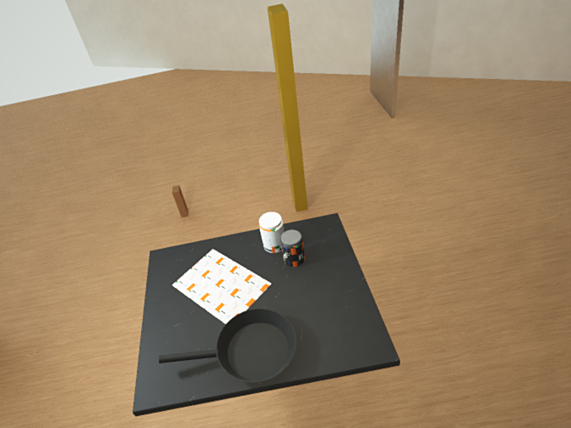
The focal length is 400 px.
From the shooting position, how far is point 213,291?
1397 millimetres

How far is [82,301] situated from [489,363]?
7.619 ft

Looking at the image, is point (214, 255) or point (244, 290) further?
point (214, 255)

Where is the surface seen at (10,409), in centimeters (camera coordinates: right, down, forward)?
(-144.7, 103.4, 201.0)

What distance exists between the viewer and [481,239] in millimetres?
2545

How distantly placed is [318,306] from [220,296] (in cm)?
33.6

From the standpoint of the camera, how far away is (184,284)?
56.51 inches

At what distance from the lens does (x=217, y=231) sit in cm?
285.3

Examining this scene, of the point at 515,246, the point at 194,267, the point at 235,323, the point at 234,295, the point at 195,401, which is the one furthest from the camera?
the point at 515,246

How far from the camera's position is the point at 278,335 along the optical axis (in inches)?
48.95

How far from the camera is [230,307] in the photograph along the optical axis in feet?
4.39

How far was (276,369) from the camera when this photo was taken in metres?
1.16

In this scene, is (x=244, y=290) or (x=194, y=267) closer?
(x=244, y=290)

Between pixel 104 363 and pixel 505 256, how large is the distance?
2.35 meters

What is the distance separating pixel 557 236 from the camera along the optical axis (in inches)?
98.62

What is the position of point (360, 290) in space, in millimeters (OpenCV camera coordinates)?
(242, 250, 1342)

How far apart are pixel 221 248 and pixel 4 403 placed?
1605 mm
